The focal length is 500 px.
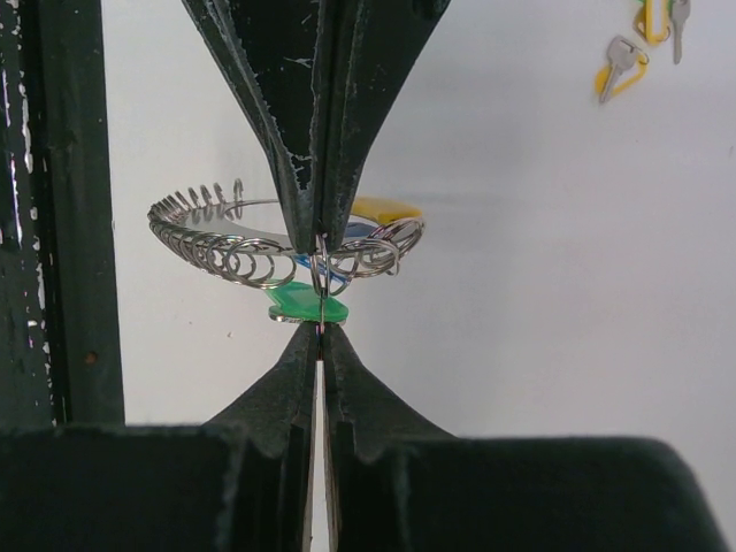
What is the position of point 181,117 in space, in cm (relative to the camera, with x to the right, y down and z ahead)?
(-11.4, -9.6, 29.0)

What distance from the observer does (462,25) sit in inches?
13.84

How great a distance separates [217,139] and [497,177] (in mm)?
209

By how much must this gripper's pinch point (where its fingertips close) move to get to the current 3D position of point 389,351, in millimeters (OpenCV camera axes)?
(30, 40, 229)

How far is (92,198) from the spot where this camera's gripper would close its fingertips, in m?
0.213

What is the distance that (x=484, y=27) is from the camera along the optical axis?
0.358 meters

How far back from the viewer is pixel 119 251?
0.290 metres

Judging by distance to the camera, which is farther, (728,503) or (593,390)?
(728,503)

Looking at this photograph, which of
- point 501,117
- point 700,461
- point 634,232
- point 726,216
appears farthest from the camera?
point 700,461

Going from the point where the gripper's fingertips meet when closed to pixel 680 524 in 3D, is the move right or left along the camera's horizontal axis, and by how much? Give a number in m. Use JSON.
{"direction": "right", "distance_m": 0.034}

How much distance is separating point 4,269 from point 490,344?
0.346 meters

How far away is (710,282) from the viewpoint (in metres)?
0.499

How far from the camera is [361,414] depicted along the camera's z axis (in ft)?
0.274

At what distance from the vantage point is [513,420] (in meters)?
0.437

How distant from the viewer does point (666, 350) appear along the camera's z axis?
1.619ft

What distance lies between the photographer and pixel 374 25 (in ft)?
0.275

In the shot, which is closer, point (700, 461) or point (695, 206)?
point (695, 206)

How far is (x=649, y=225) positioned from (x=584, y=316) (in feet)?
0.326

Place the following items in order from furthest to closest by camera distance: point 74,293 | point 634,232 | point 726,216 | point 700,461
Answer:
point 700,461 > point 726,216 > point 634,232 > point 74,293

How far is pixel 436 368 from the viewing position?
1.300 ft

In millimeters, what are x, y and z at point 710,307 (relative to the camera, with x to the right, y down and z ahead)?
(330, 31, 505)

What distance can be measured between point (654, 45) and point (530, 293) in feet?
0.737

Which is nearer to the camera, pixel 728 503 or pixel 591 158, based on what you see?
pixel 591 158

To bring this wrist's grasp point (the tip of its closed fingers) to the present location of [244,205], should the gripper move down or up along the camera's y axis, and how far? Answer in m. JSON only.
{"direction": "up", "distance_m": 0.062}

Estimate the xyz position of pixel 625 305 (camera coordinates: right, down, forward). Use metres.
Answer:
(0.229, 0.026, 0.462)

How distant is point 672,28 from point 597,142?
111 mm

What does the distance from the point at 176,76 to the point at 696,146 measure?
1.437 feet
